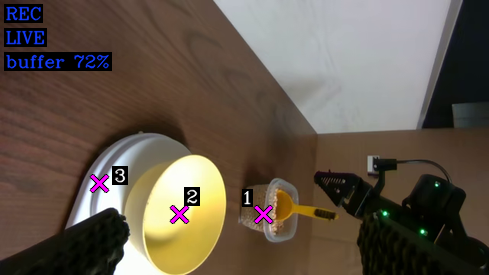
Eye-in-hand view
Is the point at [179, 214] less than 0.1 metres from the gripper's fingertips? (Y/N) N.
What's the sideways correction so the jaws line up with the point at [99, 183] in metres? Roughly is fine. 0.14 metres to the left.
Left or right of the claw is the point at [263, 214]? Right.
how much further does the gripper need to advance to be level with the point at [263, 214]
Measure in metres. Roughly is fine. 0.27 metres.
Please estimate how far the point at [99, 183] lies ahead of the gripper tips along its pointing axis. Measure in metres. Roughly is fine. 0.12 metres.
